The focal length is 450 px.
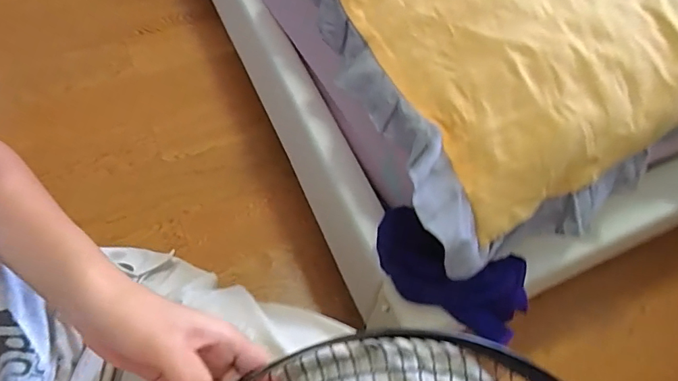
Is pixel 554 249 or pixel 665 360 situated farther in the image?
pixel 665 360

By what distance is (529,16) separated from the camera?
41.2 cm

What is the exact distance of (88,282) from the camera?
265mm

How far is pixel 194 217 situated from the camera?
84.4cm

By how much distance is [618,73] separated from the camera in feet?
1.30

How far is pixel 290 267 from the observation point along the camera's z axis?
807 mm

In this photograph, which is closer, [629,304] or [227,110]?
[629,304]

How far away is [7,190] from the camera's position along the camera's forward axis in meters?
0.33

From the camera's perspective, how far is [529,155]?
1.216ft

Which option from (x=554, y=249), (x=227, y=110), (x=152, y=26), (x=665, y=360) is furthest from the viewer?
(x=152, y=26)

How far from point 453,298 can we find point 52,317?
1.155 ft

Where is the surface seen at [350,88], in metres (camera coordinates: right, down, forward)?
(0.011, -0.101, 0.447)

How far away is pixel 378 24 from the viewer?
1.430ft

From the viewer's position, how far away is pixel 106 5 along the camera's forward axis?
1.12 meters

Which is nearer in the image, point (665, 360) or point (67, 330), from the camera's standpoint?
point (67, 330)

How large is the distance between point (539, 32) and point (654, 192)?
29.6 centimetres

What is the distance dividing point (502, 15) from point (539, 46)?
0.05 meters

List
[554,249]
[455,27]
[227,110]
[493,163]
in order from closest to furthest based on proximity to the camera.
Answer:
1. [493,163]
2. [455,27]
3. [554,249]
4. [227,110]

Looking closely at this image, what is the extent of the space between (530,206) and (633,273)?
571 mm

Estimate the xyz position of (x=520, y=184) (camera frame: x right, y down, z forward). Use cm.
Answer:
(15.1, -0.5, 37.7)

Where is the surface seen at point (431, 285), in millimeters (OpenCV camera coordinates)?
(91, 93, 442)

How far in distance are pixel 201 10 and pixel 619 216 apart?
0.94 metres

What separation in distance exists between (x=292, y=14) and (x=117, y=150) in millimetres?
477
